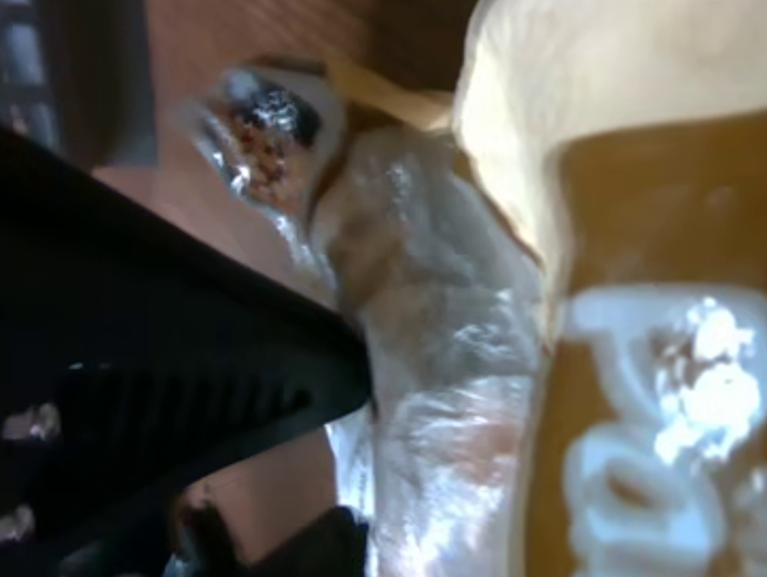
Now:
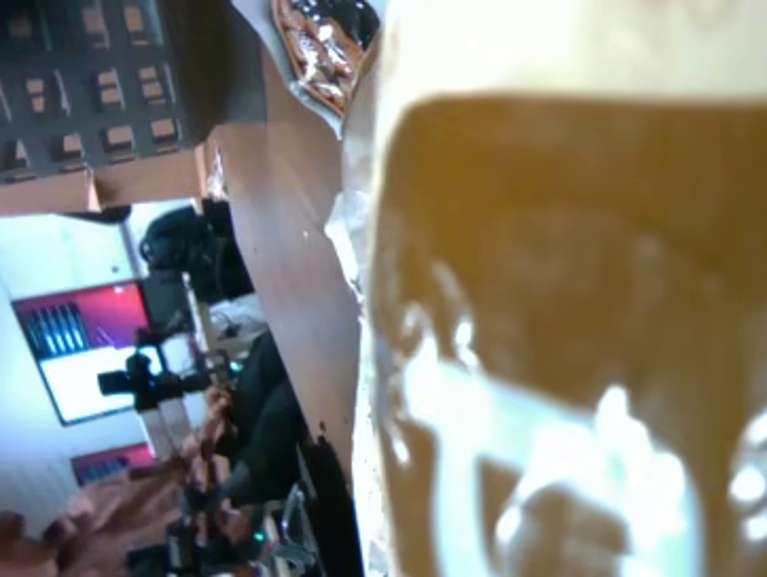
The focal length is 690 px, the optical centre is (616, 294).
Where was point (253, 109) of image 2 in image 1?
[146, 147]
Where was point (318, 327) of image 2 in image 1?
hidden
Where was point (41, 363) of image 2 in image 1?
out of view
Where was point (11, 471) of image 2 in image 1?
out of view
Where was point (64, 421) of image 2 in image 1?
out of view
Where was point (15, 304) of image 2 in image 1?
out of view
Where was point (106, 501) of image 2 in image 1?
out of view
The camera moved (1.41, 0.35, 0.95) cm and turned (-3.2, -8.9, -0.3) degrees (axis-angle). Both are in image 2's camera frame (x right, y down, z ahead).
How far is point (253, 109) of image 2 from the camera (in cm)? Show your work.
Match in image 1: (146, 147)
Lens distortion: small
With the camera's turn undone = (146, 147) rotated by (3.2, 8.9, 0.3) degrees = (285, 119)
Parallax in x = 285 - 253 = 32 px
Pixels from centre = 285 - 616 = -331 px
Depth = (focal length * move right - pixels from centre * move ahead) / parallax = (690 * 1.41 - (-331) * 0.95) / 32 = (972.9 - (-314.45)) / 32 = 1287.35 / 32 = 40.2 cm
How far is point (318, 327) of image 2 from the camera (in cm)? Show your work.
Match in image 1: hidden, so can't triangulate
Estimated depth ~ 38.5 cm
